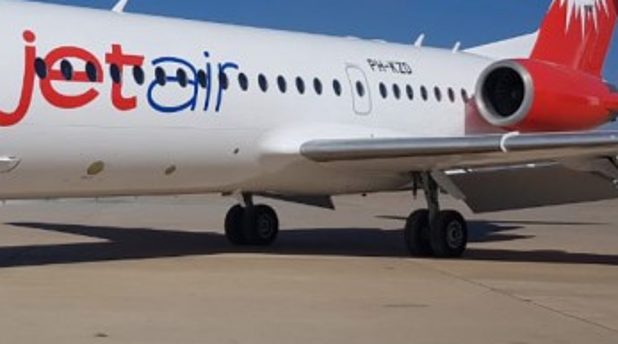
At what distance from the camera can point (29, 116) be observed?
38.4 feet

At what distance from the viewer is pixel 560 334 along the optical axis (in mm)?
8551

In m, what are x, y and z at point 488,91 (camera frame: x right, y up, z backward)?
(3.02, 1.35, -18.60)

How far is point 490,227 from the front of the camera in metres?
24.4

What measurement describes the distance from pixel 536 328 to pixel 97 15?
713cm

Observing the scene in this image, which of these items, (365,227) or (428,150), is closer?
(428,150)

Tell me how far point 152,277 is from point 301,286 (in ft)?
6.11

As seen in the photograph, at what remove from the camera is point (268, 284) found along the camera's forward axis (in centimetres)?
1168

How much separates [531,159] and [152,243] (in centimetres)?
651

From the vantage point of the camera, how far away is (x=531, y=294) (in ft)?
37.0

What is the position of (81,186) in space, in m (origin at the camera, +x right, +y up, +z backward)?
(-2.77, -0.17, -13.00)

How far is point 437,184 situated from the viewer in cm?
1627

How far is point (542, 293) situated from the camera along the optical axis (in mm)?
11455

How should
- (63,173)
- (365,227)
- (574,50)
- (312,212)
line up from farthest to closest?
(312,212), (365,227), (574,50), (63,173)

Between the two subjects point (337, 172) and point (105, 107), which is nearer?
point (105, 107)

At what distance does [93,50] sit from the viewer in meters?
12.6

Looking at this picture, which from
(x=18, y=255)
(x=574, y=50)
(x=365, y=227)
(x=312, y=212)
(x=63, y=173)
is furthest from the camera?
(x=312, y=212)

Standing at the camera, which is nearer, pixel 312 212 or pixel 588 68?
pixel 588 68

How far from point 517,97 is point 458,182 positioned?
275cm

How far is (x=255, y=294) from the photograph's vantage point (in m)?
10.7

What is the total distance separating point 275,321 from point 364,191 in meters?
8.35

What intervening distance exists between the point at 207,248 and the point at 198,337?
9149mm

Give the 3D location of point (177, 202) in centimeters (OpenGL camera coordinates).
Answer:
(-568, -130, -4635)
